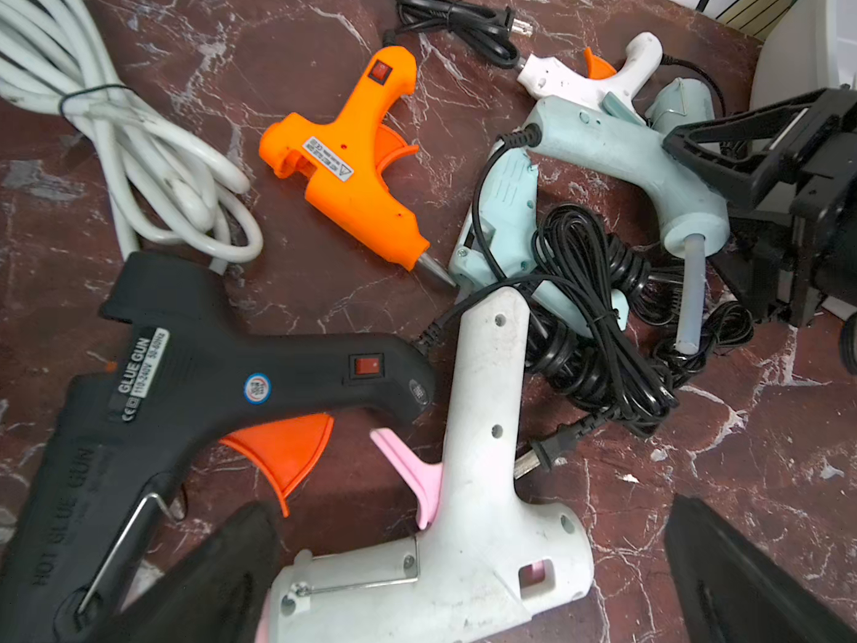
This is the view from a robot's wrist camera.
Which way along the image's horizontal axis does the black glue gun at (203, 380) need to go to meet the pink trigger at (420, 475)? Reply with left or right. right
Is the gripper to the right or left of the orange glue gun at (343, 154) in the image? right
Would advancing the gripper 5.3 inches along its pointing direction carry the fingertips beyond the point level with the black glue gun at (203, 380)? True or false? true
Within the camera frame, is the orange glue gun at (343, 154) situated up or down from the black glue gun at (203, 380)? up
